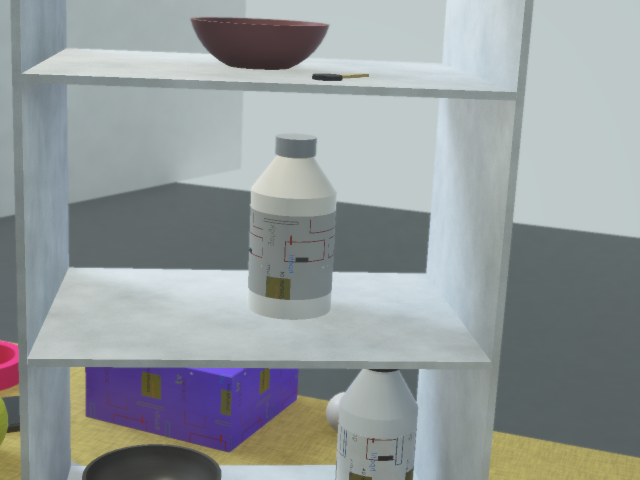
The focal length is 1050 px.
> Range to the bowl at (259, 41)? Reply in plain English.
Depth: 27.4 inches.
> farther from camera: the key at (337, 77) or the bottle at (377, 428)? Reply in plain English.
That's the bottle.
> The spot at pixel (7, 260) or the spot at pixel (31, 245): which one is nearer the camera? Reply in plain English.
It's the spot at pixel (31, 245).
> In this image, is the spot at pixel (29, 254) over 13 inches away from the camera?
yes
> hey which is further back, the spot at pixel (544, 231) or the spot at pixel (394, 308)
Reply in plain English.
It would be the spot at pixel (544, 231).
